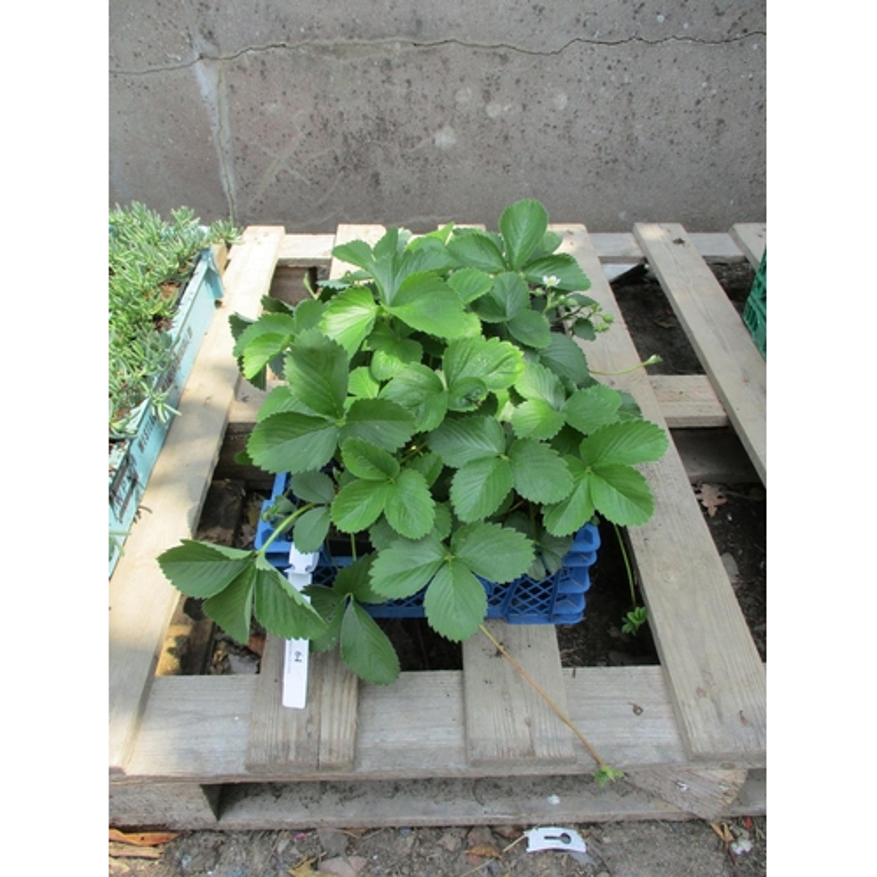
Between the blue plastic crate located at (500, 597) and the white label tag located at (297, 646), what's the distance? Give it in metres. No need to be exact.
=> 0.25 meters.
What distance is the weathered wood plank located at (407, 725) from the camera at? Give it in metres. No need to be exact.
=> 1.12 meters.
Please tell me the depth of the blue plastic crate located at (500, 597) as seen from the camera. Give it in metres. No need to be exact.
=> 1.16 meters.
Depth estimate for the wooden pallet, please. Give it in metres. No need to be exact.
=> 1.12 meters.
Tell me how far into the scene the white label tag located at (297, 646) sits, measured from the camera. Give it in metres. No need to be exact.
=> 1.12 meters.
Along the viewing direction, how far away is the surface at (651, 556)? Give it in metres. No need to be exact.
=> 1.27 meters.
